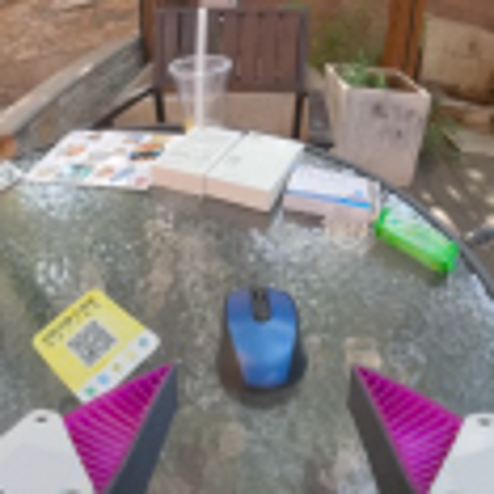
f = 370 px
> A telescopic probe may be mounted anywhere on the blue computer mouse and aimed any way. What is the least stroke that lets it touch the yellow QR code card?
5 cm.
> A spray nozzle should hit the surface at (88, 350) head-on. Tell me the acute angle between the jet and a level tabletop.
89°.
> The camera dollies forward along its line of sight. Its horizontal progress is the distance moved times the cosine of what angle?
43°.
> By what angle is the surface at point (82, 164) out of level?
1°.
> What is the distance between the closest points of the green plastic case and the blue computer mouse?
14 cm.
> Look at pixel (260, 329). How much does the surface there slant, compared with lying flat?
4°.
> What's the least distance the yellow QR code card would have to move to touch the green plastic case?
23 cm.
